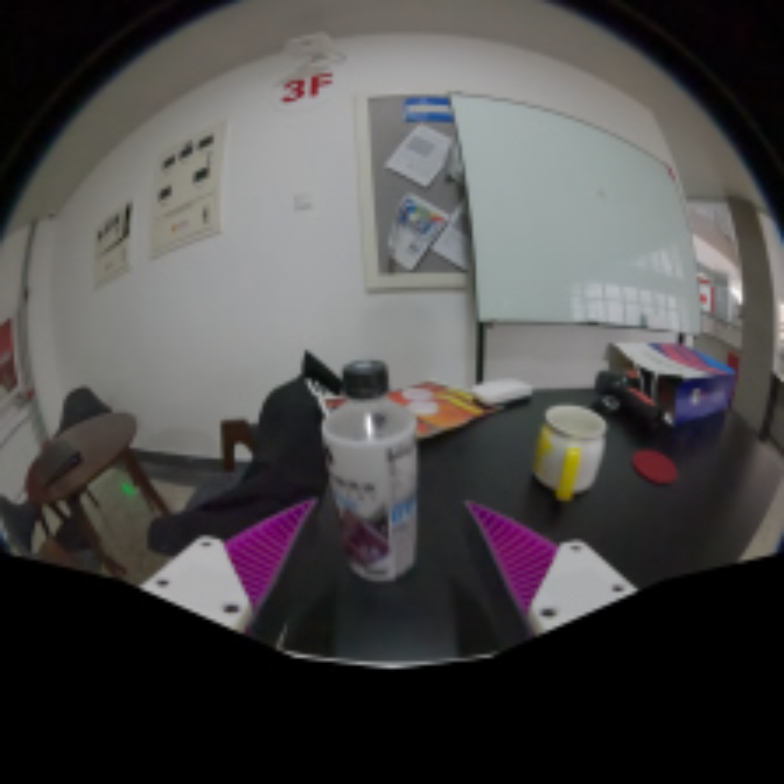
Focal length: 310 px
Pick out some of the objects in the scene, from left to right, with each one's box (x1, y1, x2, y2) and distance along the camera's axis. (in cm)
1. black jacket: [147, 354, 340, 556], 56.9 cm
2. plastic bottle: [322, 360, 416, 581], 18.2 cm
3. gray bulletin board: [357, 94, 472, 290], 110.0 cm
4. white plastic case: [469, 378, 532, 406], 57.2 cm
5. white mug: [532, 406, 606, 500], 27.6 cm
6. black cylindrical object: [595, 371, 662, 424], 53.1 cm

